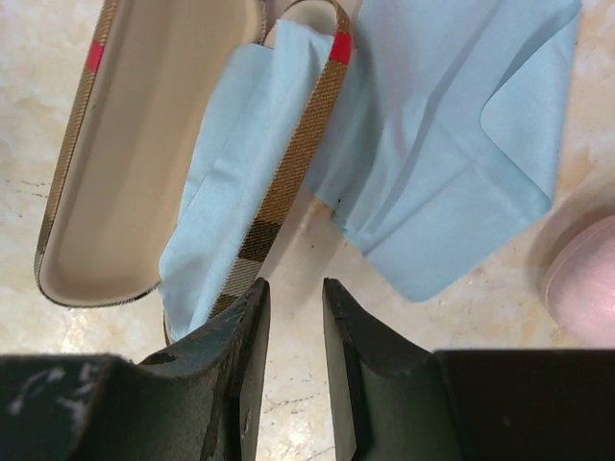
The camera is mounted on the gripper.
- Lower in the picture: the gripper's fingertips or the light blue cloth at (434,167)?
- the gripper's fingertips
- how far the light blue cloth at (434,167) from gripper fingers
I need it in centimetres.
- 8.4 cm
